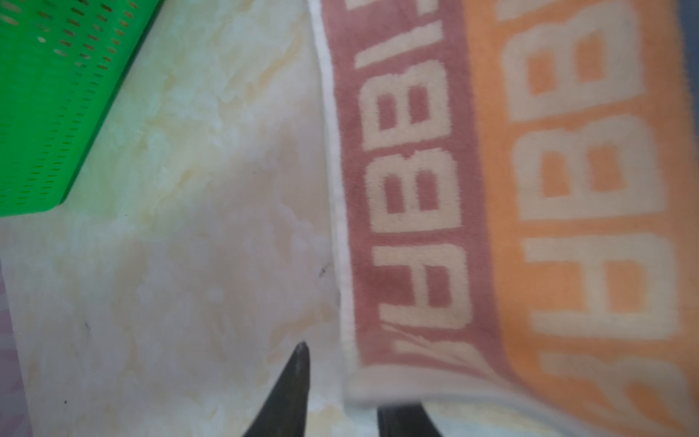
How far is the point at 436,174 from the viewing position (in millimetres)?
115

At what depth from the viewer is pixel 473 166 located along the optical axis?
108 millimetres

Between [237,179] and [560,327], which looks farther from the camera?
[237,179]

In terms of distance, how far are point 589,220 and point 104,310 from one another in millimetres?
352

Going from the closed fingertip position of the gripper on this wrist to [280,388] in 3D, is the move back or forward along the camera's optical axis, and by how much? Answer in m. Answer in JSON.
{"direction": "back", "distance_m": 0.023}

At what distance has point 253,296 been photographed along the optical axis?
16.2 cm

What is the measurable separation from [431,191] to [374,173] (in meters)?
0.029

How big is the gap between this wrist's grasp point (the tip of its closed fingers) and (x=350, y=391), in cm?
5.9

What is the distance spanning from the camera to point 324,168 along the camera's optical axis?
14.2 cm

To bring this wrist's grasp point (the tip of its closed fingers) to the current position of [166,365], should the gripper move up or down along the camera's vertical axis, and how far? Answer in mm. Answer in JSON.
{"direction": "down", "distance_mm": 60}

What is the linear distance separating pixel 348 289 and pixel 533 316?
82 mm

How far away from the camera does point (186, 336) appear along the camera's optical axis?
186mm

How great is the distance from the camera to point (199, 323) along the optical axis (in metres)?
0.181

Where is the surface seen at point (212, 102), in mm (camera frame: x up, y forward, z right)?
(77, 175, -92)

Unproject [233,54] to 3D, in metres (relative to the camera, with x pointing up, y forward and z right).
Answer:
(0.104, 0.167, -0.074)

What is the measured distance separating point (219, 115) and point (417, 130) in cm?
13.7

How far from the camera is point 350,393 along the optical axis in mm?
137

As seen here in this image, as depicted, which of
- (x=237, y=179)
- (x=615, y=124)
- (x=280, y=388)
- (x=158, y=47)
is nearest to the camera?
(x=280, y=388)

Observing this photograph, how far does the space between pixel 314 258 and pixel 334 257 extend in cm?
1.3

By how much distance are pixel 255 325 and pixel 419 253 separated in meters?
0.115

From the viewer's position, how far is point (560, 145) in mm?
97

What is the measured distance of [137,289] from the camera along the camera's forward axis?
0.685ft

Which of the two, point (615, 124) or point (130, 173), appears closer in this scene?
point (615, 124)

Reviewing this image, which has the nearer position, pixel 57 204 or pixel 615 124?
pixel 615 124

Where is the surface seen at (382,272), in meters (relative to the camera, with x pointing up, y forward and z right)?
(-0.027, 0.127, 0.021)

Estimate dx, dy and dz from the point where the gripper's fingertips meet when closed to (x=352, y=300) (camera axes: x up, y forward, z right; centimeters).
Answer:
(0.9, 4.0, 0.7)

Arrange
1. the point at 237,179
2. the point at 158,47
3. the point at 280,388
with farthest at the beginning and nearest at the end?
1. the point at 158,47
2. the point at 237,179
3. the point at 280,388
